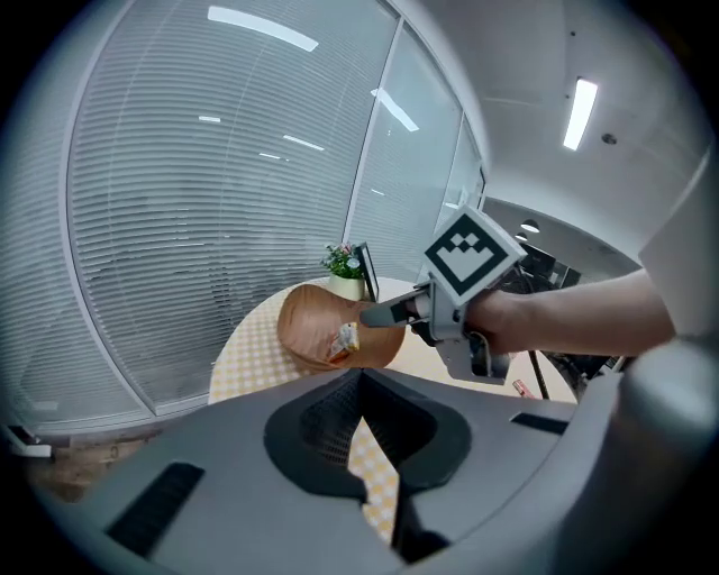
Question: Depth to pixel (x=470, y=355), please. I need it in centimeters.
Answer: 14 centimeters

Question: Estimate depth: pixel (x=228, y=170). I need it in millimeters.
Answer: 389 millimeters

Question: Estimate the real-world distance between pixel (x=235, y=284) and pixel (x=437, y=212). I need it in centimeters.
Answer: 160 centimeters

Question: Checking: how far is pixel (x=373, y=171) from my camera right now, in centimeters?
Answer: 75 centimeters

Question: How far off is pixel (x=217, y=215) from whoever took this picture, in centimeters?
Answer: 43 centimeters

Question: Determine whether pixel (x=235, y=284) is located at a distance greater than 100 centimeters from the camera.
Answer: No

